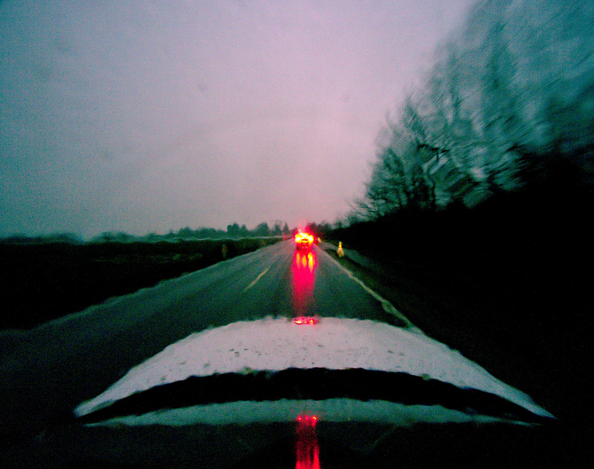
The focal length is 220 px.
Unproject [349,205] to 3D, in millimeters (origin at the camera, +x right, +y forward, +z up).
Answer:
(6880, 31560, 3863)

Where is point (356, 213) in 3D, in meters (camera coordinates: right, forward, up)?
(7.70, 31.08, 2.73)

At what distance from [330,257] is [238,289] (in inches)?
366

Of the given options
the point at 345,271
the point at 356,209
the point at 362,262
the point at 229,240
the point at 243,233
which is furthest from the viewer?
the point at 243,233

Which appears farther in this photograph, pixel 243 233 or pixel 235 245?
pixel 243 233

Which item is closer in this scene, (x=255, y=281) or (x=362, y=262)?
(x=255, y=281)

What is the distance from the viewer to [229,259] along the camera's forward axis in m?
16.4

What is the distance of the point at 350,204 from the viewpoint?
31.4m

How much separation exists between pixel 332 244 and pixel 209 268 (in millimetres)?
8679

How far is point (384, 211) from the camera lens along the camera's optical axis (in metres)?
19.7

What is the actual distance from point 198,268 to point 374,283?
9493mm

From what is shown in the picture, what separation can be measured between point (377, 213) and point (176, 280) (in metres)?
28.1

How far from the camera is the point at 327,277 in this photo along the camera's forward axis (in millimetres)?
7853

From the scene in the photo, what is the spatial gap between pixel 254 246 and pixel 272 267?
24348mm

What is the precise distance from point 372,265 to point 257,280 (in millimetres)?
7196

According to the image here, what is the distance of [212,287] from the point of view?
21.2 feet

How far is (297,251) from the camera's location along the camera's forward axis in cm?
2256

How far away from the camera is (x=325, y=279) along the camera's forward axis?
742 centimetres

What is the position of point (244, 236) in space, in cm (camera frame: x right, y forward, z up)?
(-881, 3468, -46)

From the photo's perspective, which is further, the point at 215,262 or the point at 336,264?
the point at 215,262

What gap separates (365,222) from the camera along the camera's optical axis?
95.4ft

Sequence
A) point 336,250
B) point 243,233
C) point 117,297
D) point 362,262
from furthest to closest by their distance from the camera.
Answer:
1. point 243,233
2. point 336,250
3. point 362,262
4. point 117,297

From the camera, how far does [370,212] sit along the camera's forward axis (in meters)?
31.3
